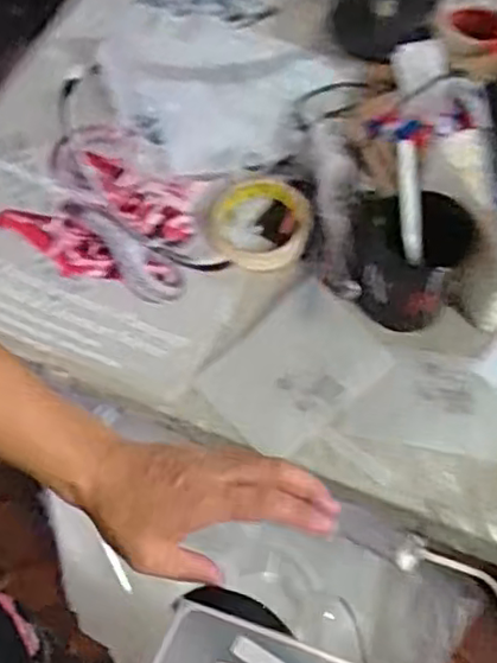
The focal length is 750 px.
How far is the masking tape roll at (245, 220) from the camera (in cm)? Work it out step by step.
Edges: (206, 225), (313, 225)
Physical size ≈ 10.0 cm
Size in the image = 313 − 206 = 107 px
Depth = focal length × physical size / size in the image = 750 × 10.0 / 107 = 70.1 cm
